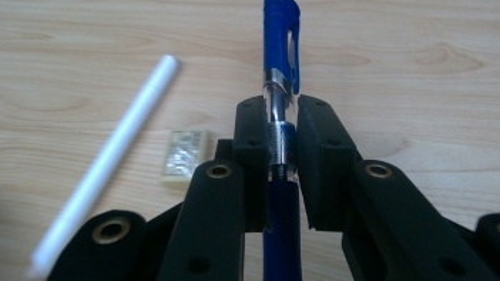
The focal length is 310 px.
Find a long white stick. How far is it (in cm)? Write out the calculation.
Location: (73, 214)
Edge pixels: (93, 161), (112, 174)
Apparent size = √((112 - 93)² + (174 - 161)²) = 23 px
Physical size ≈ 1.3 cm
Depth = focal length × physical size / apparent size = 310 × 1.3 / 23 = 17.5 cm
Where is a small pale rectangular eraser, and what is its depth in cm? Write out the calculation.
Location: (187, 147)
Edge pixels: (166, 155), (203, 158)
Apparent size = √((203 - 166)² + (158 - 155)²) = 37 px
Physical size ≈ 2.1 cm
Depth = focal length × physical size / apparent size = 310 × 2.1 / 37 = 17.6 cm
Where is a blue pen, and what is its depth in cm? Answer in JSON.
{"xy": [278, 84], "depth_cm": 11.9}
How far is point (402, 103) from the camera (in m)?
0.18
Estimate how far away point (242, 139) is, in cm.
8.1
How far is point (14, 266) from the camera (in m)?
0.16
